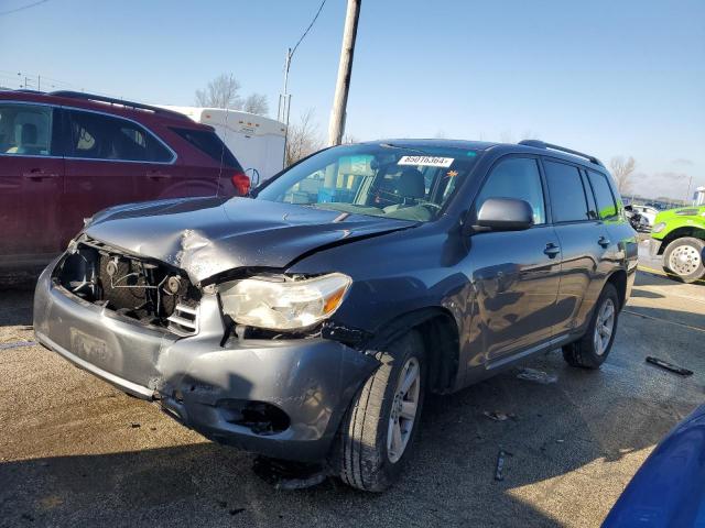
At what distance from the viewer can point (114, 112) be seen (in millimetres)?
5738

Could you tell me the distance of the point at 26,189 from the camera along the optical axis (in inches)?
199

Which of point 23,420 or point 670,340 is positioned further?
point 670,340

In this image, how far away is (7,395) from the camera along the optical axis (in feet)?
11.2

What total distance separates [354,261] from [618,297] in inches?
153

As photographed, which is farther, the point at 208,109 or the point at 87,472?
the point at 208,109

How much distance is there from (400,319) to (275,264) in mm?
640

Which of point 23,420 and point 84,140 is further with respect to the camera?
point 84,140

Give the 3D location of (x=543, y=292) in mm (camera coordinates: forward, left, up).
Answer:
(3922, -1260, -185)

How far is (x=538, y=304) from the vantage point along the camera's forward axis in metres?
3.89

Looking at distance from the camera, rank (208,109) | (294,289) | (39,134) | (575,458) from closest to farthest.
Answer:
1. (294,289)
2. (575,458)
3. (39,134)
4. (208,109)

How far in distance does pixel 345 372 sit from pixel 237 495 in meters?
0.80

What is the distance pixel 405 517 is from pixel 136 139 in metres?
4.64

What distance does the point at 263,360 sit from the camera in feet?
7.67

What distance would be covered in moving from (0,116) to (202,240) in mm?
3551

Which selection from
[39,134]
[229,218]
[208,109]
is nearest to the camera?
[229,218]

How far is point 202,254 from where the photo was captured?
255 centimetres

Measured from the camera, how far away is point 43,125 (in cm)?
526

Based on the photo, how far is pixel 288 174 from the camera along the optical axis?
4293 mm

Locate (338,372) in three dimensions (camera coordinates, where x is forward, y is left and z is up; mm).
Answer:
(2424, 56, -442)

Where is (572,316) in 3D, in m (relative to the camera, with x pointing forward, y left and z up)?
(4.51, -1.67, -0.40)

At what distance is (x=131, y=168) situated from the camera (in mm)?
5746

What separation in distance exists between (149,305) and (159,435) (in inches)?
31.0
